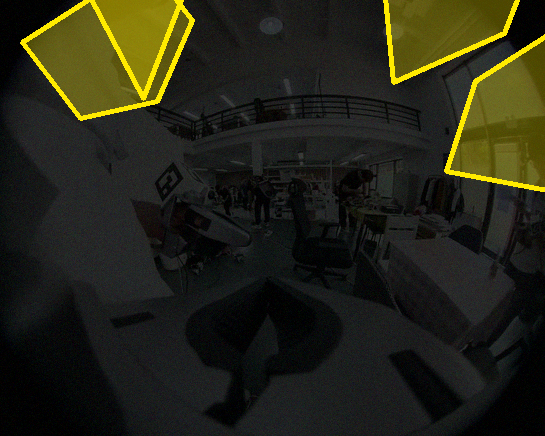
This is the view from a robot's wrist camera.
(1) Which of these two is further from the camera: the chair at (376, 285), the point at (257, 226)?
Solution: The point at (257, 226) is farther.
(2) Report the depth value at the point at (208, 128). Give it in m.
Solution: The camera is 4.09 metres from the point at (208, 128).
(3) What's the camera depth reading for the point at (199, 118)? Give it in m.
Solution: The depth is 4.24 metres.
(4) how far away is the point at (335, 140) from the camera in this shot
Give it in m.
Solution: It's roughly 3.53 metres from the lens.
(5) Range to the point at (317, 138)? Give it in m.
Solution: It's roughly 3.38 metres from the lens.
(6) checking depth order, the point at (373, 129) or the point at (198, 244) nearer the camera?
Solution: The point at (198, 244) is closest.
